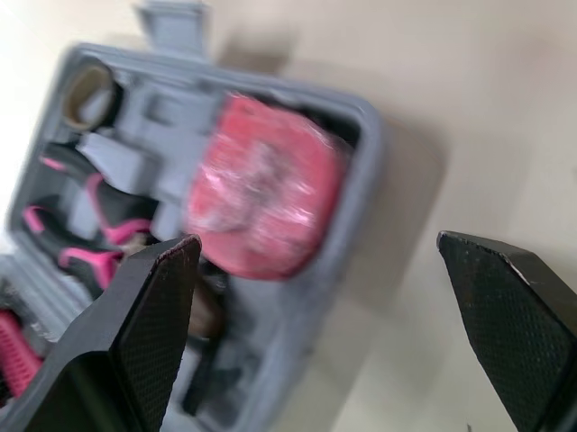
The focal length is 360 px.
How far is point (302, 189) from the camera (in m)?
0.104
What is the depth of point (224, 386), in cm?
12.2
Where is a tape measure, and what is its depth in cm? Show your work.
Position in the image: (261, 184)
Endpoints: (231, 274), (297, 113)
Apparent size = sqrt((297 - 231)**2 + (274 - 113)**2) = 174 px
Real size ~ 5.7 cm
Distance from the camera = focal length * real size / apparent size = 360 * 5.7 / 174 = 11.8 cm
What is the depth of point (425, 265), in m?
0.100
